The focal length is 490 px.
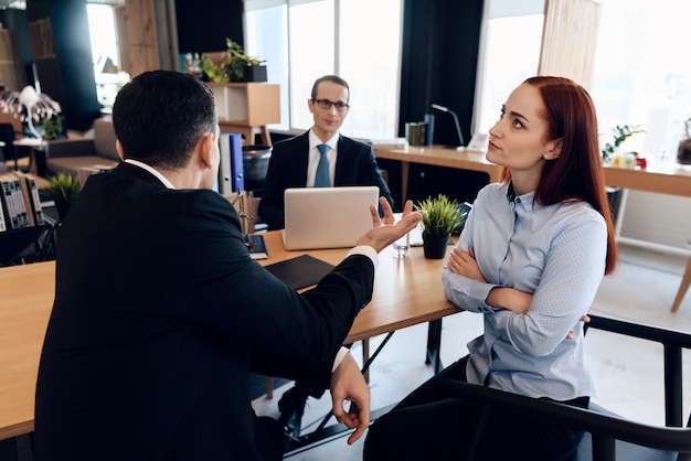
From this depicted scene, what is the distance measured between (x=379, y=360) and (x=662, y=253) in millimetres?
3097

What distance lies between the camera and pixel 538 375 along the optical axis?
130cm

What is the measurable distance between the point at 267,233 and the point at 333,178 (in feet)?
2.31

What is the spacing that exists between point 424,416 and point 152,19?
327 inches

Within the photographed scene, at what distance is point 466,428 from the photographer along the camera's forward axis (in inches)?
49.4

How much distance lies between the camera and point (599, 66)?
4336mm

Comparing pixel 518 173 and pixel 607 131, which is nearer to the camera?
pixel 518 173

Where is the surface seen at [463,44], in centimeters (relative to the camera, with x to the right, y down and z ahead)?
(113, -178, 473)

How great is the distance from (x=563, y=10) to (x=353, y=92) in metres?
2.59

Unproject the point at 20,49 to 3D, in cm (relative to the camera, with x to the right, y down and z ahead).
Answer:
(-633, -354, 961)

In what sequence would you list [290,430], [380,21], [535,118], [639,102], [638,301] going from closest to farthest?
[535,118]
[290,430]
[638,301]
[639,102]
[380,21]

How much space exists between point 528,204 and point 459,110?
3.76 metres

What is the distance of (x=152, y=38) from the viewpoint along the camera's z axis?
7934 millimetres

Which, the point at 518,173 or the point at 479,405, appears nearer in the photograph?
the point at 479,405

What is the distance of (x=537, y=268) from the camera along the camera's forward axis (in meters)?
1.29

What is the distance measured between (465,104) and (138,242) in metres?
4.51

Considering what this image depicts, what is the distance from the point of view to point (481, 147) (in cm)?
438

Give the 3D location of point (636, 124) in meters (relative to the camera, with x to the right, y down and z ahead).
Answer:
(2.51, -0.92, 4.26)

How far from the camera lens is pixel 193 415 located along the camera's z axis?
33.8 inches

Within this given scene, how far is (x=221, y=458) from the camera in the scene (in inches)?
35.4

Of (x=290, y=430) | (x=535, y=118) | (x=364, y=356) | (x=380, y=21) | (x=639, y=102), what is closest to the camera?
(x=535, y=118)

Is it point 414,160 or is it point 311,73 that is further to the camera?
point 311,73

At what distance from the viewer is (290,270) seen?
1.61 meters
